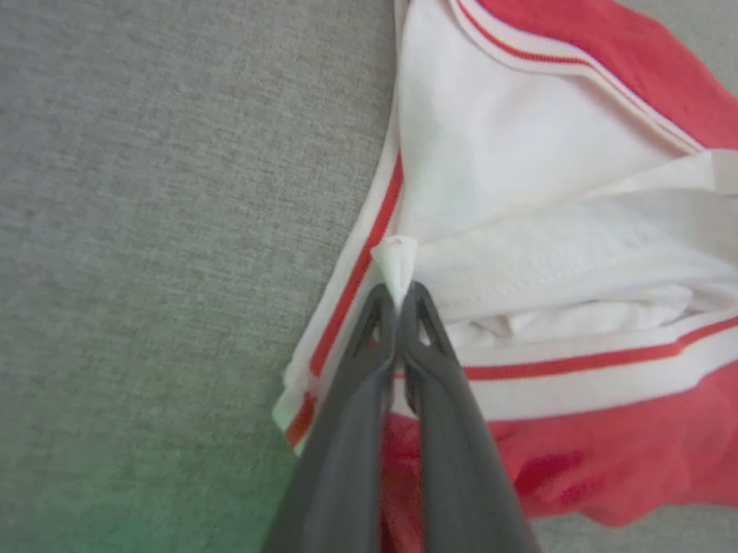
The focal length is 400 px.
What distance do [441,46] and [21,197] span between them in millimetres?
122

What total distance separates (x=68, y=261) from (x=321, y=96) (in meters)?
0.076

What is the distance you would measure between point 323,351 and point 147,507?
1.88 inches

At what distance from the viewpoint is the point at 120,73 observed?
0.328 feet

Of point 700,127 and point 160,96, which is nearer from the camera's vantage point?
point 160,96

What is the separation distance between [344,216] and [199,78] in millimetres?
53

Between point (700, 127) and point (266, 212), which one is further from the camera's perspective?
point (700, 127)

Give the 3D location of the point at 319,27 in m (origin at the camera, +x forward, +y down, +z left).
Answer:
(0.119, -0.075, 0.015)

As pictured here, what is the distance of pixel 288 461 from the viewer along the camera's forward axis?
0.302ft

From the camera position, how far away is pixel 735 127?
0.540 feet

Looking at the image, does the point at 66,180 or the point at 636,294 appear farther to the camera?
the point at 636,294

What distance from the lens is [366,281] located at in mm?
105

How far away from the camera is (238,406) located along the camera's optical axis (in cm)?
9.2

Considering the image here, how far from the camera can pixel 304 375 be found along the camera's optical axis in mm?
97

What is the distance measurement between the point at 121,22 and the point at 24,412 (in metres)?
0.097

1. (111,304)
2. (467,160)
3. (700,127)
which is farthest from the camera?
(700,127)

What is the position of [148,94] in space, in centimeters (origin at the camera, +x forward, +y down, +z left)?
(10.1, -4.6, 5.6)

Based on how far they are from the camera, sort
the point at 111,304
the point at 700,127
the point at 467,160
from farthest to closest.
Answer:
the point at 700,127
the point at 467,160
the point at 111,304

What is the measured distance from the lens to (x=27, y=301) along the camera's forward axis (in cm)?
8.5

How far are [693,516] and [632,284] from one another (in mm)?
91

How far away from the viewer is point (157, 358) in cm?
8.9

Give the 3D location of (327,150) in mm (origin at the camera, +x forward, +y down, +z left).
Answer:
(111, -35, 12)

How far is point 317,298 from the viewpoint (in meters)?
0.102
